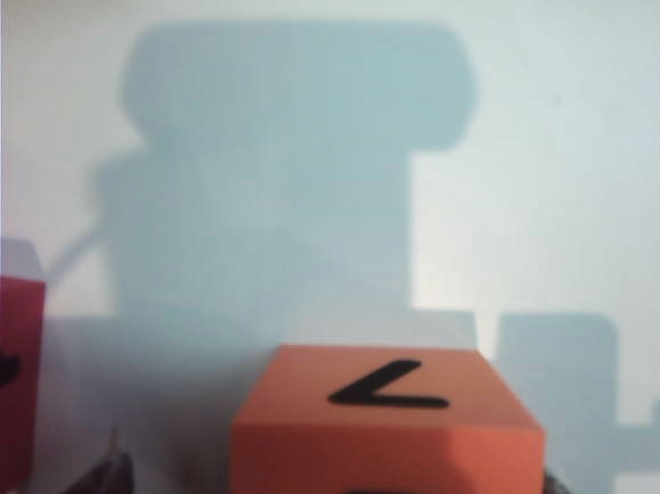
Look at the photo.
Question: To place a caption next to the red block at (x=21, y=291) inside the gap between the red block at (x=21, y=291) and the gripper, should it sit to the right or left of the red block at (x=21, y=291)?
Answer: Right

Question: To centre the red block at (x=21, y=291) in a zoomed-in view, which direction should the image itself be dragged, left or right?
Answer: Right

Question: If a ripple spread out evenly in all directions from the camera, which object would it pass second, the red block at (x=21, y=291) or the yellow-orange block at (x=358, y=439)?
Answer: The red block

